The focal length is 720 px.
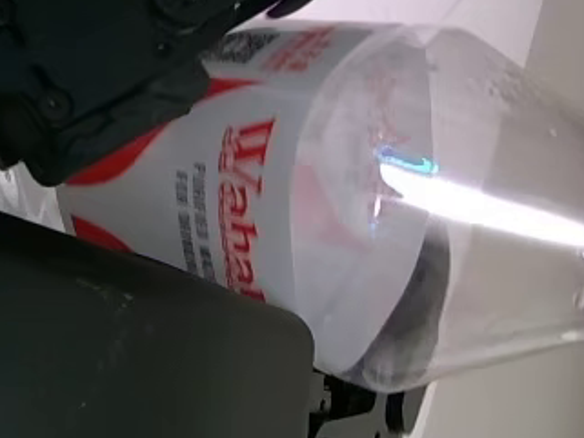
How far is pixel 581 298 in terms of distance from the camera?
0.093 m

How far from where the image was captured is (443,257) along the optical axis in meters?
0.092

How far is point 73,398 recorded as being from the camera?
0.065m

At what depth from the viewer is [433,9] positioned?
0.447m

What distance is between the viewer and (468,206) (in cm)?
9.1

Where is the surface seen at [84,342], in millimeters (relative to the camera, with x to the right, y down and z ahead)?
(-19, 11, 66)

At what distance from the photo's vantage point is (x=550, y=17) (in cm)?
80.9

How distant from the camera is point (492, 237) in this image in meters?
0.091

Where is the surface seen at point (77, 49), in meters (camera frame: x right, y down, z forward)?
(-0.023, -0.018, 0.075)

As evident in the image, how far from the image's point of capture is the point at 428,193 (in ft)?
0.297

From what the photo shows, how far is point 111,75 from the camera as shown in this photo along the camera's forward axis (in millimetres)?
78
